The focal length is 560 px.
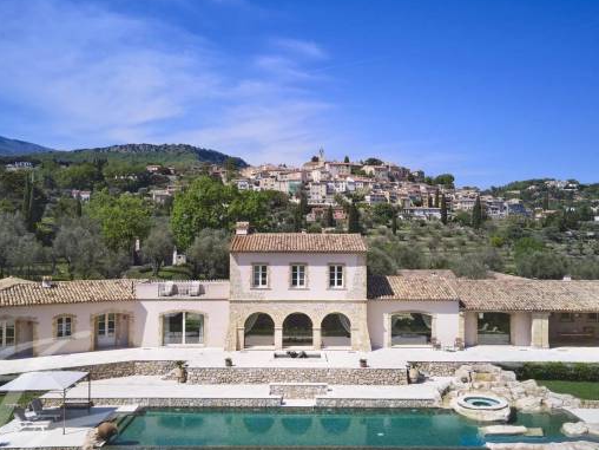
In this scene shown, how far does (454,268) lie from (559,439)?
29.2 meters

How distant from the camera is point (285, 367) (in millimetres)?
25671

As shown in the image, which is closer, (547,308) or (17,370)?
(17,370)

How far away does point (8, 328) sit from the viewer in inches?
1097

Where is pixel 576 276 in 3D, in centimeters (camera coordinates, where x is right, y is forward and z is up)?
(2342, 4750, -441)

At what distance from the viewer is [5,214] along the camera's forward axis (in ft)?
197

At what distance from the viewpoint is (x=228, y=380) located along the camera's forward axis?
25663mm

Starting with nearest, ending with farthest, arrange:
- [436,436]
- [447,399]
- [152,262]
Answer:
[436,436] < [447,399] < [152,262]

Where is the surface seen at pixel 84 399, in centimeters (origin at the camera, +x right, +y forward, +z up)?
(-878, 2294, -712)

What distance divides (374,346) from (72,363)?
15079mm

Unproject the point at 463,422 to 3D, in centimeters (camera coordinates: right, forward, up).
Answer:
(619, 2107, -741)

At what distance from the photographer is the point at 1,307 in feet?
88.5

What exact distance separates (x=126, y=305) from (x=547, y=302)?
2270 cm

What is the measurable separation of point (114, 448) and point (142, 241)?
40.5 metres

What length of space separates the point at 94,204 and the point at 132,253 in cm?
2163

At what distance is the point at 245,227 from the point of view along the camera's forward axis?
31.7 metres

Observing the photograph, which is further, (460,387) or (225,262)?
(225,262)

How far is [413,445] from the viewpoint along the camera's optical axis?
18585 millimetres

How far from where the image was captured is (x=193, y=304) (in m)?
30.1

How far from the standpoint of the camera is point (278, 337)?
29629mm

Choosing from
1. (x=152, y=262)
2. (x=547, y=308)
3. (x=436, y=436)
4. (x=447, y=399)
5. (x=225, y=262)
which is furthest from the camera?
(x=152, y=262)

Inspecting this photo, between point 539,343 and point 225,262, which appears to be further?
point 225,262

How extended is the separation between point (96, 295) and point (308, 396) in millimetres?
12786
